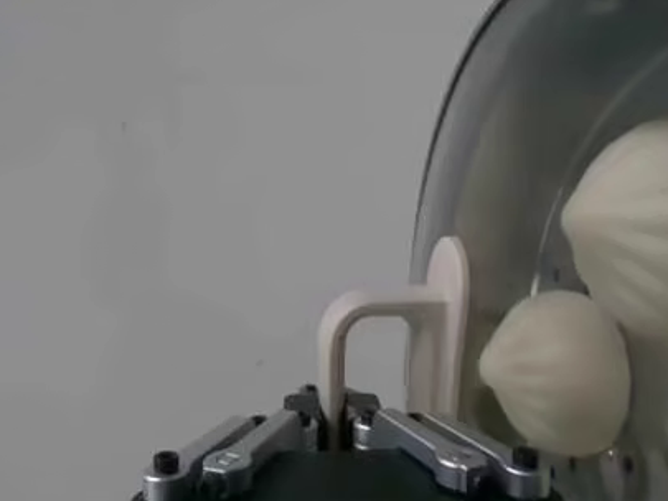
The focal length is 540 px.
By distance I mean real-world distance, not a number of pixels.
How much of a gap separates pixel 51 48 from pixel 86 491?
0.44 m

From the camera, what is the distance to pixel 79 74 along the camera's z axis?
49.4 cm

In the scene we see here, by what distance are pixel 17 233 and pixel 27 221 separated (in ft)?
0.05

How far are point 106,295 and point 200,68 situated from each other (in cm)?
23.5

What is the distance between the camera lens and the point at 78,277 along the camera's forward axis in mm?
511

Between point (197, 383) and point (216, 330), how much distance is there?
2.28 inches

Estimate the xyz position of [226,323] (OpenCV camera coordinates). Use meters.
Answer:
(-0.106, 0.072, 0.527)

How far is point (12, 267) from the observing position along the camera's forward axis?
506 mm

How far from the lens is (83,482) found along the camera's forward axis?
530mm

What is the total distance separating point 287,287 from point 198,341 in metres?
0.10

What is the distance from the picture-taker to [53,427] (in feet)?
1.71

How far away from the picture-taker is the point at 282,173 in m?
0.52

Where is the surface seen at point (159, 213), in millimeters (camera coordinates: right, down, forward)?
(-168, -35, 512)

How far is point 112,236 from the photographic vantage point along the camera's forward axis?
0.51m

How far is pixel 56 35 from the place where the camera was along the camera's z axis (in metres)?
0.49

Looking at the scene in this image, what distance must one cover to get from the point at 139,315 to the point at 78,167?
15.3 centimetres

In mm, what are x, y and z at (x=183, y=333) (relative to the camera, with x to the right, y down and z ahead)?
(-149, 82, 524)

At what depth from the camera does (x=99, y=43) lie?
493 millimetres
